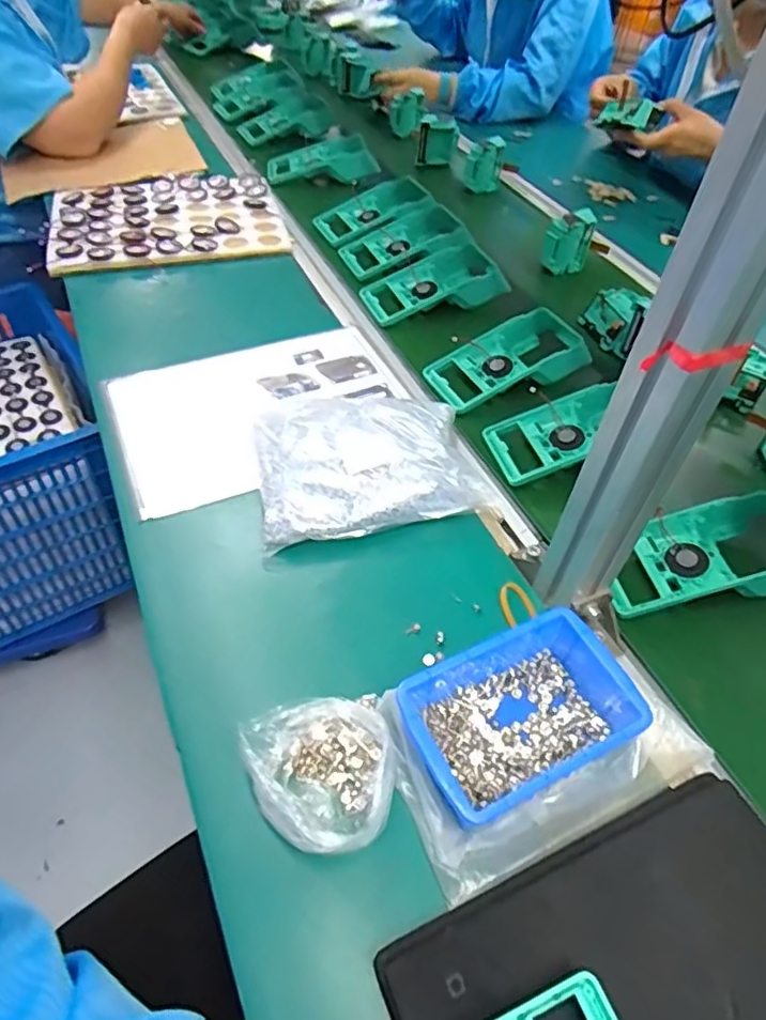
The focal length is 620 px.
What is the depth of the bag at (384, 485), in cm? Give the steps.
Edges: (262, 525), (483, 481)
Physical size ≈ 21.5 cm
Size in the image = √((483 − 262)² + (525 − 481)²) = 225 px
Distance = focal length × physical size ÷ size in the image = 620 × 21.5 ÷ 225 = 59.2 cm
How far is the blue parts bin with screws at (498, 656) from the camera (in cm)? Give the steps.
Edges: (422, 762), (611, 653)
Physical size ≈ 15.1 cm
Size in the image = √((611 − 422)² + (762 − 653)²) = 218 px
Distance = focal length × physical size ÷ size in the image = 620 × 15.1 ÷ 218 = 42.9 cm
